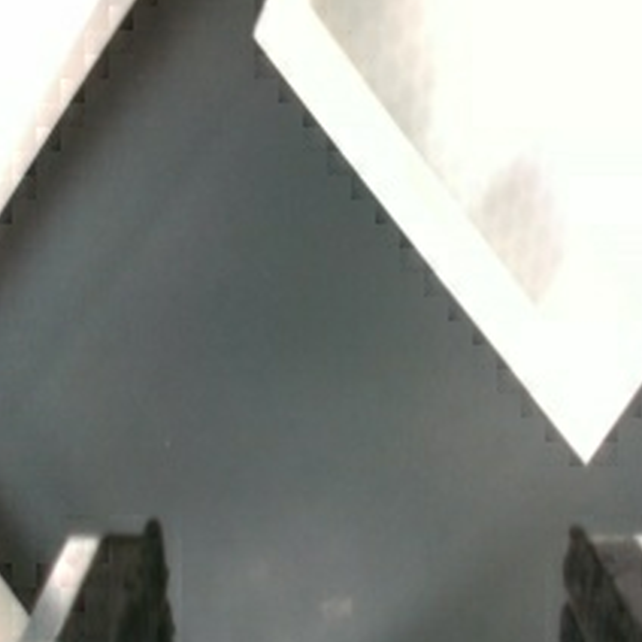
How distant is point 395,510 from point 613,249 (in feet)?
0.301

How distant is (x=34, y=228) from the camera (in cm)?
16.8

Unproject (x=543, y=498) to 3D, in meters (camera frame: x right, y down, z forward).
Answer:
(0.084, 0.038, 0.180)

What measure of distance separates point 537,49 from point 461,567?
113 mm

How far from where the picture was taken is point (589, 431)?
0.128 metres

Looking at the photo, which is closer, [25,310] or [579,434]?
[579,434]

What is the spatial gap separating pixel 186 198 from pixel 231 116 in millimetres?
23

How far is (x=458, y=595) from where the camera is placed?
19.5 cm

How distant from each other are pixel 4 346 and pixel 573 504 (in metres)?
0.216

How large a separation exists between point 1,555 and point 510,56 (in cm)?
22.7

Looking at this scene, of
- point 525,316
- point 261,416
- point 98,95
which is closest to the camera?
point 525,316

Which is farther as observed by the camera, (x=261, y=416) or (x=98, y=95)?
(x=261, y=416)

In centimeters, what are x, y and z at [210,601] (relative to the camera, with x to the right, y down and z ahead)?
(-4.7, 6.7, 20.5)

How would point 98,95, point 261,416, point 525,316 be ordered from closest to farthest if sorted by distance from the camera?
point 525,316 → point 98,95 → point 261,416

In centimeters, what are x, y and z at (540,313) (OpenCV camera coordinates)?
(7.4, -0.1, 16.0)

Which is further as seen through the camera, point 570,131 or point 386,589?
point 386,589

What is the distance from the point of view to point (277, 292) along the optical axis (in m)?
0.168

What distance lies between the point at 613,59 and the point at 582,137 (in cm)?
1.5

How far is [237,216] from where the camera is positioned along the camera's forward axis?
162mm

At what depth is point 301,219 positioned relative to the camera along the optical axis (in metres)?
0.160

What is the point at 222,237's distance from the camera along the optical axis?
164 mm

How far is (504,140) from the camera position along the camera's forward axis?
14.8cm

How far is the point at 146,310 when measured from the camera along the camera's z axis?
173 millimetres
